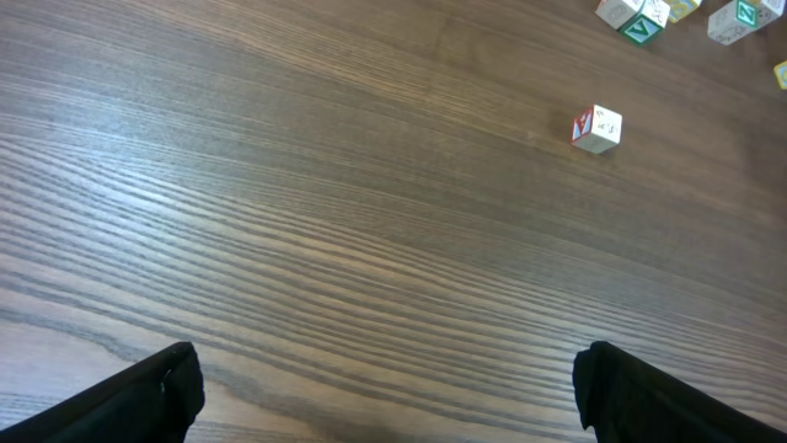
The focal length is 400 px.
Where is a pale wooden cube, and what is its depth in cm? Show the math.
Position in the image: (597, 133)
Edge pixels: (574, 121), (620, 138)
Size in the image = √((620 - 574)² + (138 - 121)²) = 49 px
Actual size ≈ 4.2 cm
Distance = focal length · actual size / size in the image = 400 · 4.2 / 49 = 34.3 cm
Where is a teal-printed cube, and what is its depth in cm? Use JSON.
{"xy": [646, 25], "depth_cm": 40.5}
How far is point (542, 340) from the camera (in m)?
0.331
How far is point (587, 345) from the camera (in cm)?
34.0
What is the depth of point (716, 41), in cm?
45.9
